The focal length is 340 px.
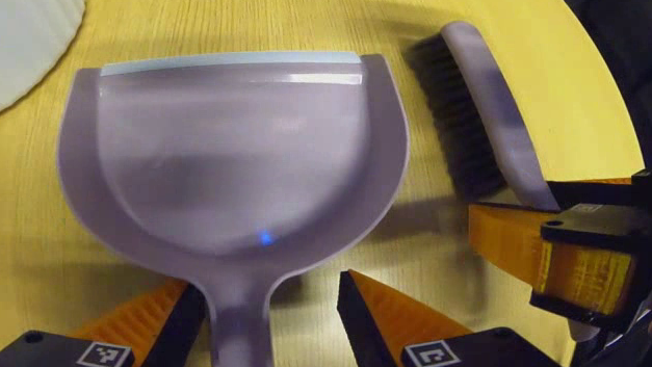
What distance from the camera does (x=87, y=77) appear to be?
5.53 inches

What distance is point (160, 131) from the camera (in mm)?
162

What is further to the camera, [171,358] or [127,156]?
[127,156]

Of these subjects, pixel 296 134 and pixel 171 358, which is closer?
pixel 171 358

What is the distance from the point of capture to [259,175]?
6.88 inches

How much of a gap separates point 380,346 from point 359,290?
38 millimetres

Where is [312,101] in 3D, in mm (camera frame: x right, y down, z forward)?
(-7, -54, 187)

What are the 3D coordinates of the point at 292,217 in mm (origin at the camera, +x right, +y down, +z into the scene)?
(-17, 21, 174)

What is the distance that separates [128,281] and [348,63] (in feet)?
0.66

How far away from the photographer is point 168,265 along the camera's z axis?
5.18 inches

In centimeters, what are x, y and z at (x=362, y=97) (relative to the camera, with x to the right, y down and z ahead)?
(2.3, -5.9, 19.6)

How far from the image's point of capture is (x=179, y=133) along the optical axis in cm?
16.5

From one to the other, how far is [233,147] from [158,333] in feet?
0.38

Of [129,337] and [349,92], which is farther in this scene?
[349,92]

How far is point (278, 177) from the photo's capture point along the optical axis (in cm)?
17.7

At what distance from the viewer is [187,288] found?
13.0 cm

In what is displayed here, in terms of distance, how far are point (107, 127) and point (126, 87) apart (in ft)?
0.09

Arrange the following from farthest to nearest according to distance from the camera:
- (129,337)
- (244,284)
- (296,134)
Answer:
(296,134), (244,284), (129,337)

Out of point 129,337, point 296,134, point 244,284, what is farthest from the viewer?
point 296,134

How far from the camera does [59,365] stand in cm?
5.7

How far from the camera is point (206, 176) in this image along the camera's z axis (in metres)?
0.17

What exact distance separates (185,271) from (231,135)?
0.283ft

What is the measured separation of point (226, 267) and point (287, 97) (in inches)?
4.37
